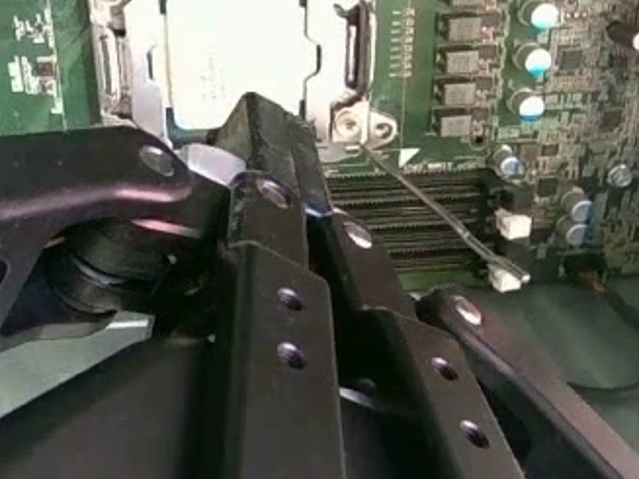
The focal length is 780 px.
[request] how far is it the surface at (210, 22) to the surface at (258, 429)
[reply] 17.1 centimetres
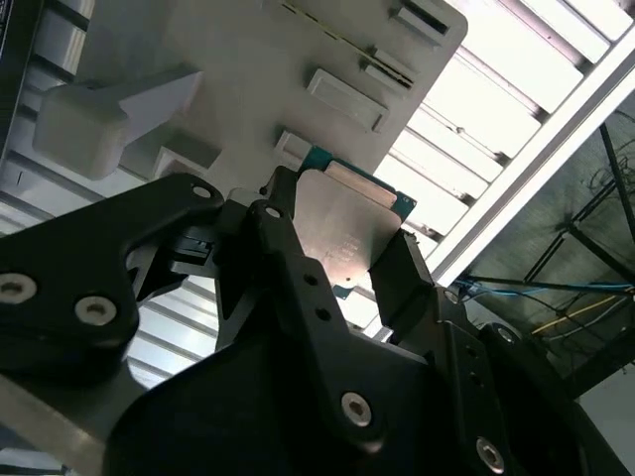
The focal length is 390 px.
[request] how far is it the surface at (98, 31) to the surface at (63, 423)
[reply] 28.1 centimetres
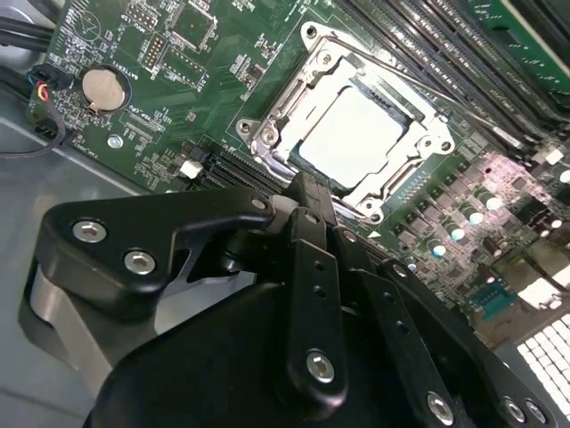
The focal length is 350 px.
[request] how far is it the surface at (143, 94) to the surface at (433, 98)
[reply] 14.9 centimetres
